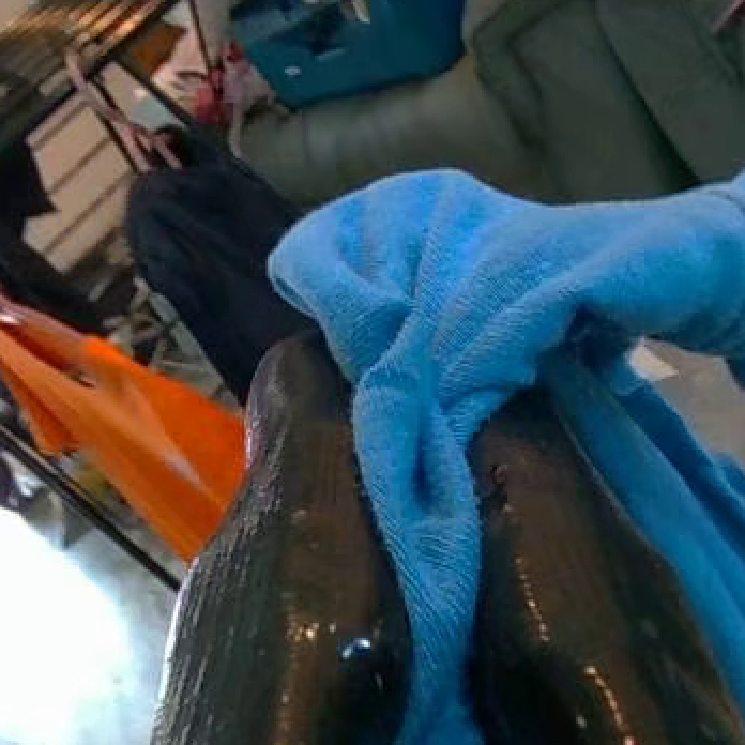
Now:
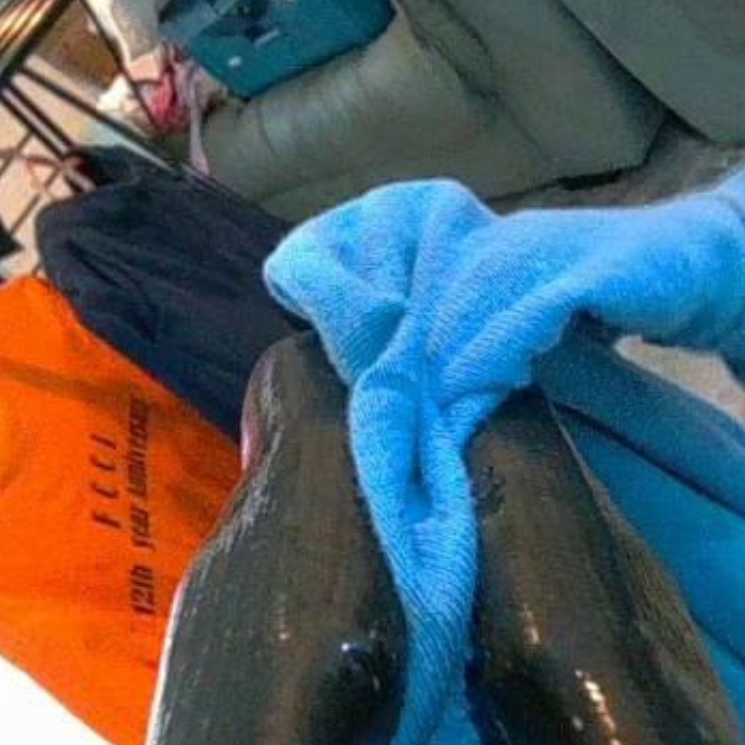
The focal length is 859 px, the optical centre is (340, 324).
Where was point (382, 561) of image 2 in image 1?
on the gripper
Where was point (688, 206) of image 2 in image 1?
on the gripper
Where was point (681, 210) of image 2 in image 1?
on the gripper
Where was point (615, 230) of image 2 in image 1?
on the gripper
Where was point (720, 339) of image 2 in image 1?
on the gripper
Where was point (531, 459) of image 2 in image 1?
on the gripper
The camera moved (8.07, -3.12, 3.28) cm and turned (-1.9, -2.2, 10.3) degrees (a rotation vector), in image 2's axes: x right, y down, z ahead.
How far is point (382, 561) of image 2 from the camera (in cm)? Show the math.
Same point in image 1: it moves with the camera, so can't triangulate
Depth by eye ≈ 6.1 cm
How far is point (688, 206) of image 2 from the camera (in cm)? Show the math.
Same point in image 1: it moves with the camera, so can't triangulate
Depth by eye ≈ 9.0 cm
